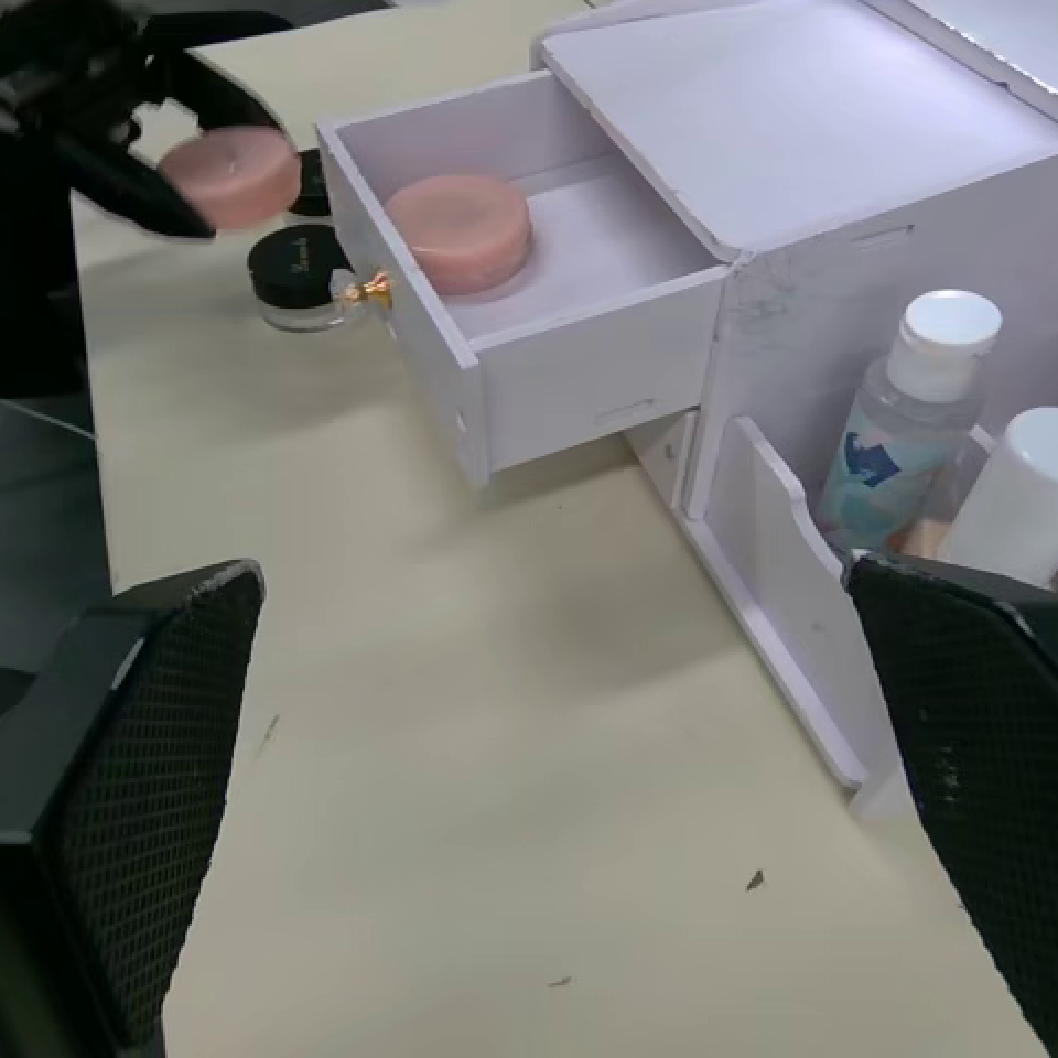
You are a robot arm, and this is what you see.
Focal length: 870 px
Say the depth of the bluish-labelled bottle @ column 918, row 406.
It's 22.8 centimetres away.
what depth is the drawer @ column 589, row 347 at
The camera is 23.6 centimetres from the drawer @ column 589, row 347.
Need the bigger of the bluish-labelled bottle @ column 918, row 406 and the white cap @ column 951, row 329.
my pick is the bluish-labelled bottle
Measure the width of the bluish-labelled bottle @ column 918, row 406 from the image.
Probably around 3.0 centimetres.
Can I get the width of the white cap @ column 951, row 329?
2.1 centimetres or so.
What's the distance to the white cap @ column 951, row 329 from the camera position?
Somewhere near 21.5 centimetres.
